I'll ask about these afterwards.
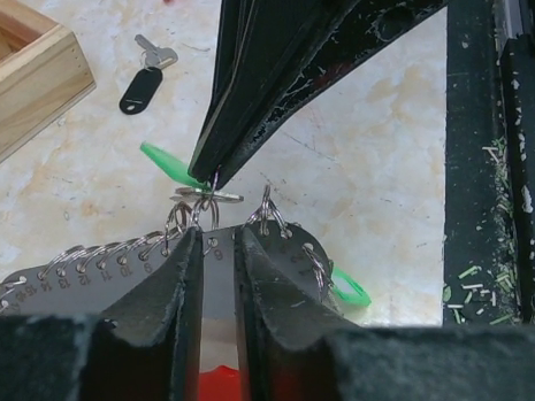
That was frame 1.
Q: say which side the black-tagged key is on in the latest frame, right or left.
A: Left
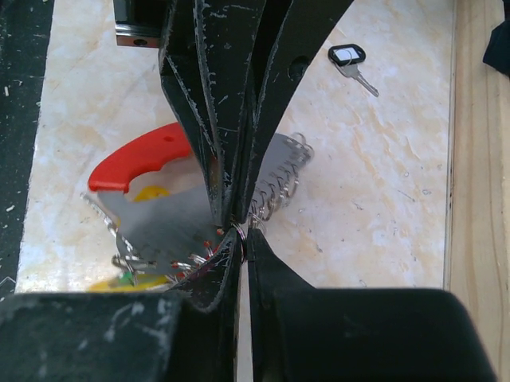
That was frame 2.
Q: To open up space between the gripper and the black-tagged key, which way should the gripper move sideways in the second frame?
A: Left
